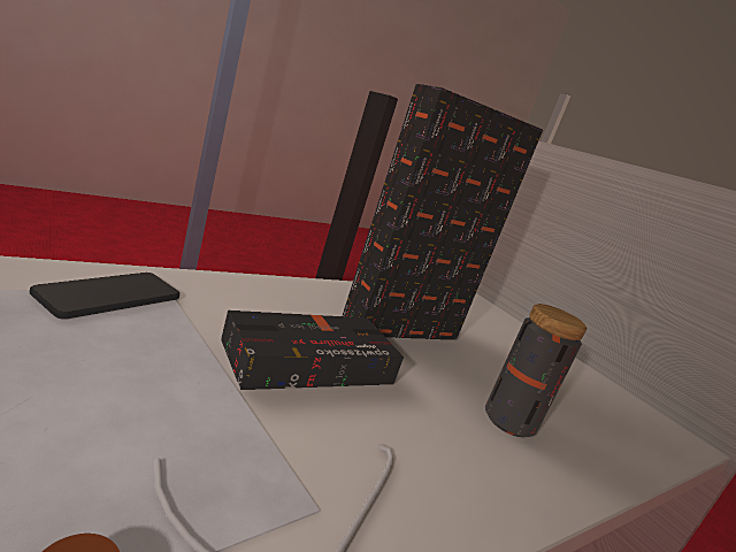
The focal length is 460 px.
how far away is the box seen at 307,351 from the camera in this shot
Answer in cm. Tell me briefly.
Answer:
Maybe 47.1 centimeters.
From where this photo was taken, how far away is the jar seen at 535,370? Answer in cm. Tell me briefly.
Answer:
Estimated at 48.6 centimeters.
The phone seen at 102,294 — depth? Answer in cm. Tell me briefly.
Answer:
The camera is 50.8 centimeters from the phone seen at 102,294.
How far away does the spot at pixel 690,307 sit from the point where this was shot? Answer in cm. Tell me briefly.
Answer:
Around 68.0 centimeters.
